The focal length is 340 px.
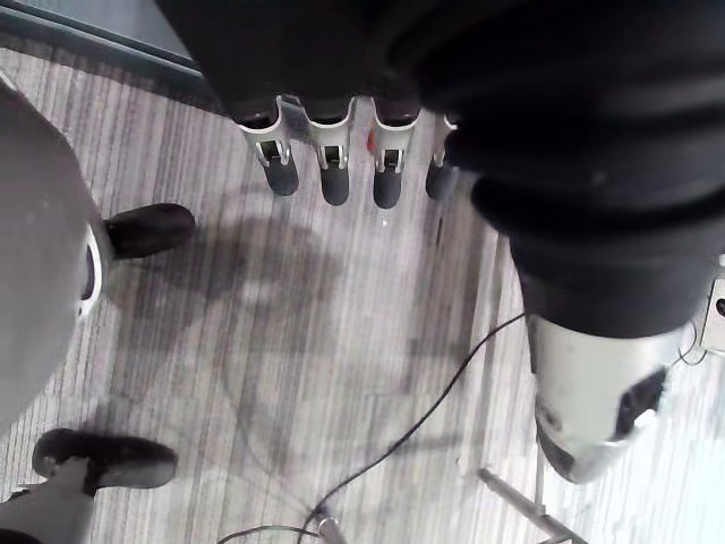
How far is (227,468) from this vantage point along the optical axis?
622 millimetres

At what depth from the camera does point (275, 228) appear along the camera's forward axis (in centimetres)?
61.7

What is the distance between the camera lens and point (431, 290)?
0.773m

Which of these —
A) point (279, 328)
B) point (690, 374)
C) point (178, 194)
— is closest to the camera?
point (178, 194)

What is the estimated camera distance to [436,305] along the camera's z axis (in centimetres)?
78.3

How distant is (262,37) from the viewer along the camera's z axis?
68 mm

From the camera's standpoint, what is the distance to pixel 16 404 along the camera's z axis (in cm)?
14.6

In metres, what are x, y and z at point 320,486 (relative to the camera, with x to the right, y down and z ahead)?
(-0.108, 0.410, 0.698)

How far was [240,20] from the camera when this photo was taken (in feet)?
0.211

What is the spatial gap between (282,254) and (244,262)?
6.7 cm

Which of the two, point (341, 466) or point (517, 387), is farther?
point (517, 387)

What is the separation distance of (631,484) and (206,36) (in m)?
1.583

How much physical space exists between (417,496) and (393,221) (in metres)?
0.632

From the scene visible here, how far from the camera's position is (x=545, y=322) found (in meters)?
0.088

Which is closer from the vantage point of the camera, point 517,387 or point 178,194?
point 178,194

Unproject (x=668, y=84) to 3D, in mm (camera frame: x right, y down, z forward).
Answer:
(40, -27, 47)

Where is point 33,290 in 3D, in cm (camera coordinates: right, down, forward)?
(-14.3, 0.3, 14.4)

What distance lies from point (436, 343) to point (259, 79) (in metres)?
0.753

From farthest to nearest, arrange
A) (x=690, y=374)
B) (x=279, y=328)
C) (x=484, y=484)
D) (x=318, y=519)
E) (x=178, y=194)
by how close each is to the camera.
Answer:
(x=690, y=374)
(x=484, y=484)
(x=318, y=519)
(x=279, y=328)
(x=178, y=194)

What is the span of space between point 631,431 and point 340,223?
1.993 ft

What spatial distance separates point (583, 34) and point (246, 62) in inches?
2.57

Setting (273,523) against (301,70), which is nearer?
(301,70)

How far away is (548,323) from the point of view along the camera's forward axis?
0.087 meters
